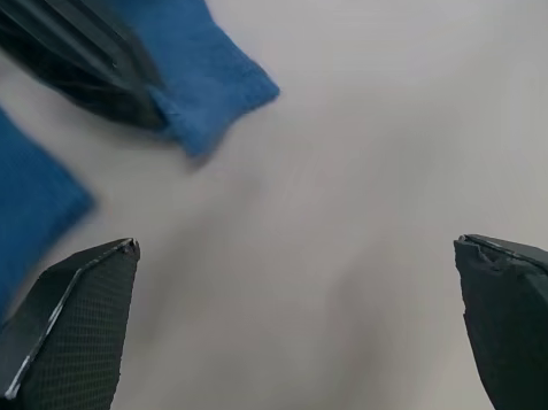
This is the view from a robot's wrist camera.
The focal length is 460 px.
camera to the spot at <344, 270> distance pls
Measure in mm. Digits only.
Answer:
164
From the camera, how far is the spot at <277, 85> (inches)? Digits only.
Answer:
8.6
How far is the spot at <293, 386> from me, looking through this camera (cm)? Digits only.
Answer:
13.5
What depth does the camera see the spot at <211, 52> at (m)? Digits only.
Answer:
0.214
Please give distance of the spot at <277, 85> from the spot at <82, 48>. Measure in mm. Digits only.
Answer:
100
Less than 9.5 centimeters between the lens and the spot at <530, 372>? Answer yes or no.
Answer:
Yes
